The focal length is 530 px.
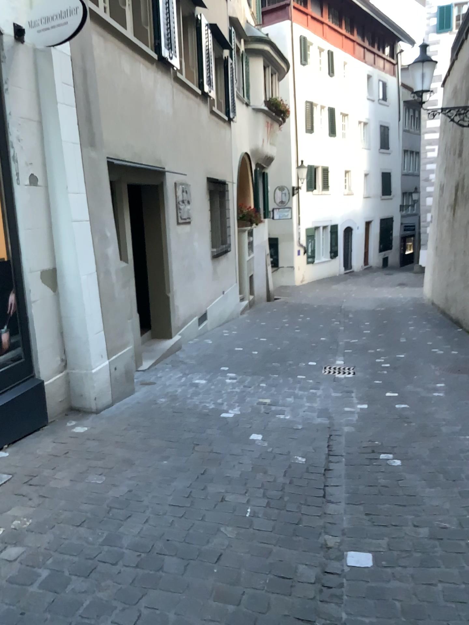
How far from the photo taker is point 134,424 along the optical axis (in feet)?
12.5

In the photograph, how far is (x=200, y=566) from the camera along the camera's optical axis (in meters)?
2.11

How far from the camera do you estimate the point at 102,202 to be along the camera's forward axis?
428 cm

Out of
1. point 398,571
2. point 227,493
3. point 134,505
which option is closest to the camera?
point 398,571

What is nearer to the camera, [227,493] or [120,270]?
[227,493]

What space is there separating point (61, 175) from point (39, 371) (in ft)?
4.66

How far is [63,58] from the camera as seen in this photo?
12.4ft

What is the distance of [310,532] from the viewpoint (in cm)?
240

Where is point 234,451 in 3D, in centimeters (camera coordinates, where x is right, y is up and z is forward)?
(1, -93, 335)

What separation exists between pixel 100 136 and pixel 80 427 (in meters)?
2.42

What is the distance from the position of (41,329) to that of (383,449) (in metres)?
2.51

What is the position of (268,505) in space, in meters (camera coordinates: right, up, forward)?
(0.18, -1.00, 2.64)

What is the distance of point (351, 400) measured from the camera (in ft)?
15.0

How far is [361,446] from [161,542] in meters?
1.67

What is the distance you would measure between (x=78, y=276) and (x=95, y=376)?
2.57 ft

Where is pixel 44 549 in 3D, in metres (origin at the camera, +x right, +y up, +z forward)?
(-0.79, -1.01, 2.19)

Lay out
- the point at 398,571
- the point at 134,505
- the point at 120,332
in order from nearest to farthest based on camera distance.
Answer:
the point at 398,571 < the point at 134,505 < the point at 120,332

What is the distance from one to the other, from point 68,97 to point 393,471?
335 cm

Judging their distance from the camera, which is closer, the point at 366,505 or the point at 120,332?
the point at 366,505

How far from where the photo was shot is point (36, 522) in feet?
7.86

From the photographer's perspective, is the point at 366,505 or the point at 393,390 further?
the point at 393,390

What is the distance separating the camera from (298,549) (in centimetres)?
226

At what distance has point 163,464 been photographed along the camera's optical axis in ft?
10.2
